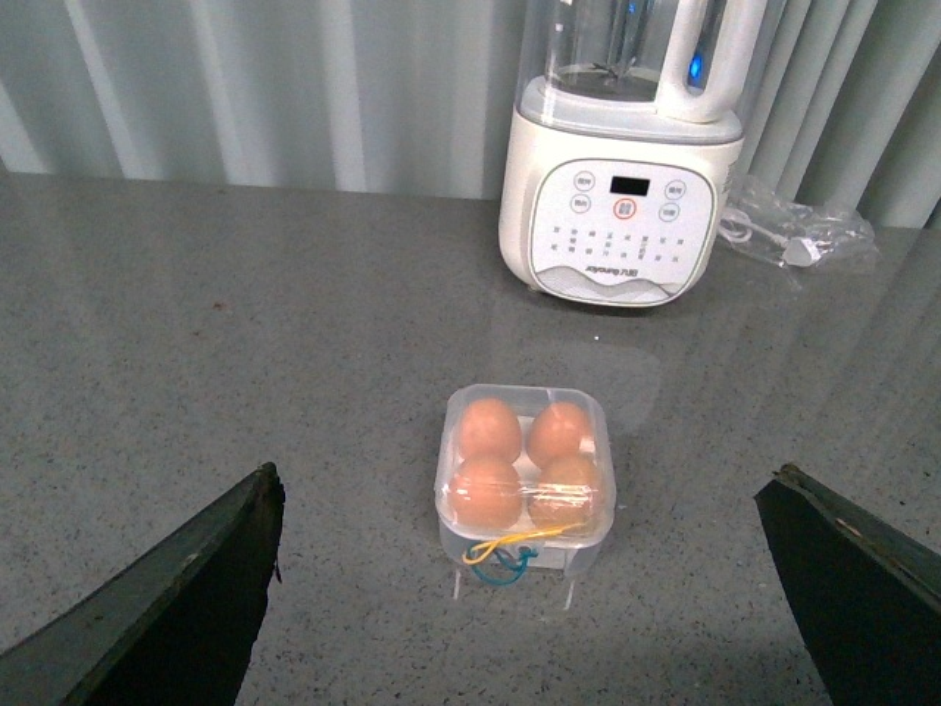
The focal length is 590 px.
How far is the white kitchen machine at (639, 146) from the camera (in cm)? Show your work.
Real size ≈ 19.2 cm
Edges: (512, 129), (735, 159)
Size in pixels = √((735 - 512)² + (159 - 129)²) = 225 px
Depth = focal length · real size / size in pixels = 590 · 19.2 / 225 = 50.3 cm
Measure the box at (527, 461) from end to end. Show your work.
Real size ≈ 10.8 cm
Edges: (517, 564), (536, 387)
Size in pixels = √((536 - 517)² + (564 - 387)²) = 178 px
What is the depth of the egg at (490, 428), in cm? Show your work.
Real size ≈ 3.7 cm
Edges: (460, 426), (521, 432)
Size in pixels = √((521 - 460)² + (432 - 426)²) = 61 px
Depth = focal length · real size / size in pixels = 590 · 3.7 / 61 = 35.8 cm
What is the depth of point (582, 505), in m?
0.312
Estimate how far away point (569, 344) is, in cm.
53.3
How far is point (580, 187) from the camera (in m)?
0.493
